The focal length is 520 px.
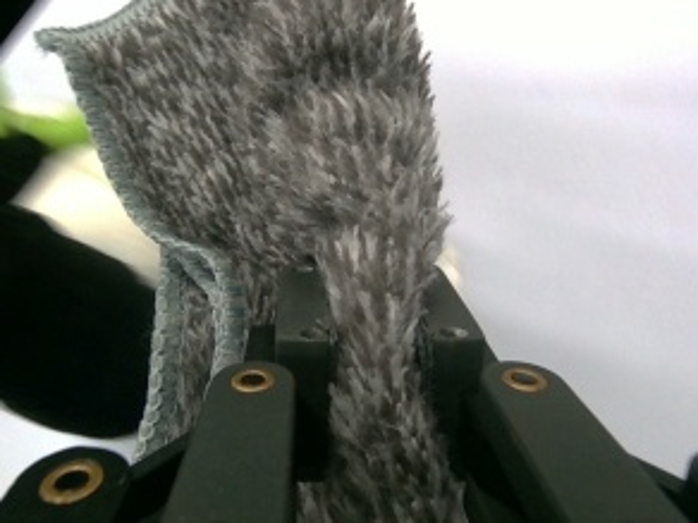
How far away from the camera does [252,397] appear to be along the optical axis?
68mm

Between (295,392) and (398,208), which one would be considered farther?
(398,208)

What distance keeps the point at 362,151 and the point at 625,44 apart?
191 millimetres

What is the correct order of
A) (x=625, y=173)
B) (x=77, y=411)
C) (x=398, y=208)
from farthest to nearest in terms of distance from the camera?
1. (x=77, y=411)
2. (x=625, y=173)
3. (x=398, y=208)

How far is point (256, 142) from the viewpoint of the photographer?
113 millimetres

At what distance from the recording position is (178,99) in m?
0.123

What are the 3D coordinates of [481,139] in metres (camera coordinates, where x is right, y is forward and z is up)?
(0.059, 0.237, 0.054)

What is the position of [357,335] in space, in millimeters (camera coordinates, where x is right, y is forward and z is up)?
(1, 82, -12)

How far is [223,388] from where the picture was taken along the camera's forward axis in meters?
0.070

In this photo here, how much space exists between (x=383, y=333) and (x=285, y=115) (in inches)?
2.08

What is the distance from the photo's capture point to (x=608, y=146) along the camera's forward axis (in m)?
0.213

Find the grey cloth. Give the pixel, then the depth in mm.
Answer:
[288,137], 106 mm

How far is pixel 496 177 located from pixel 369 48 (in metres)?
0.138

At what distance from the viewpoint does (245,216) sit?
4.60 inches

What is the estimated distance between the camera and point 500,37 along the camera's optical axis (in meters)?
0.257

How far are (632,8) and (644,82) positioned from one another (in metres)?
0.042

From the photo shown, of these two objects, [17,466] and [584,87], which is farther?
[17,466]

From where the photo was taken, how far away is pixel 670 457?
16.4 centimetres
